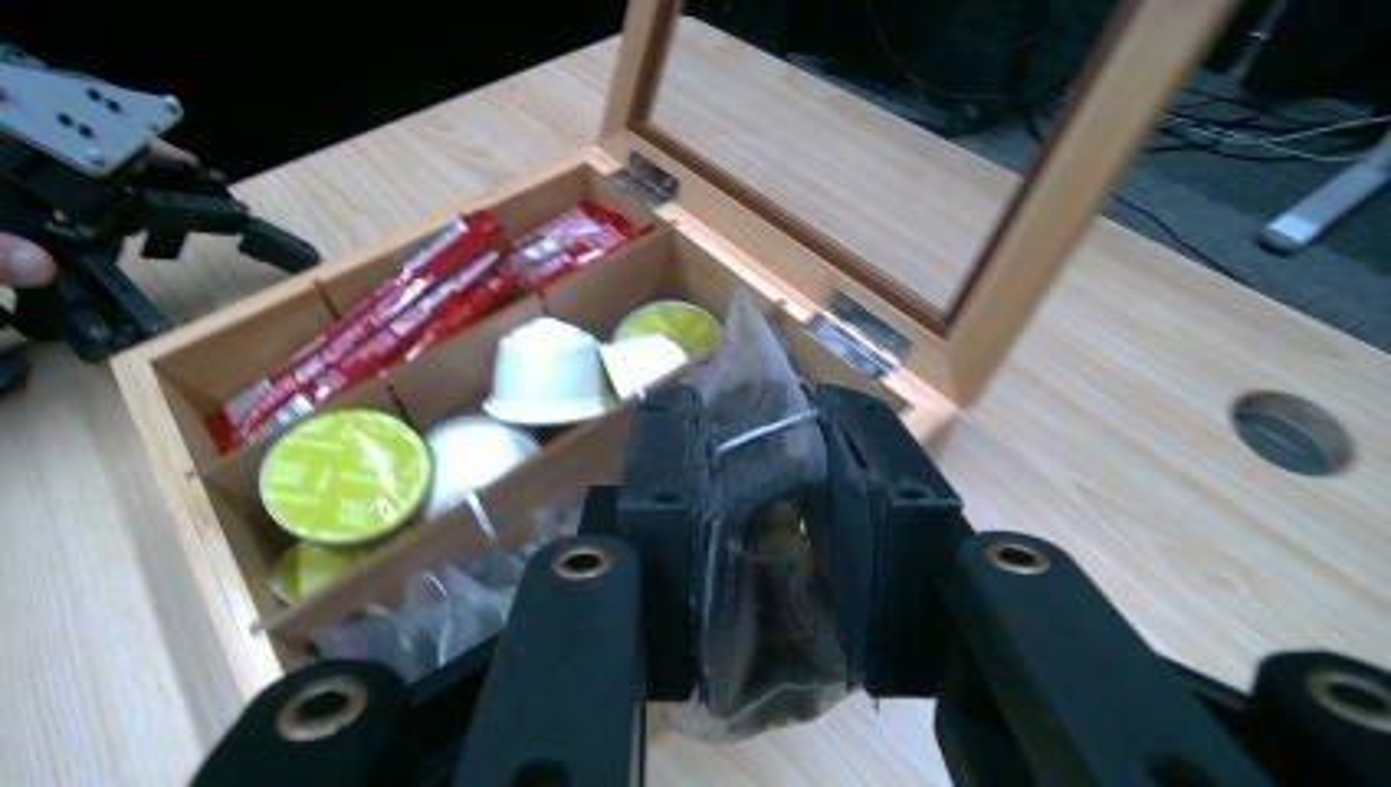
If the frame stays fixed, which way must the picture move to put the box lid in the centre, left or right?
left
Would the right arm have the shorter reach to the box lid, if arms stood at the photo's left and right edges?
yes
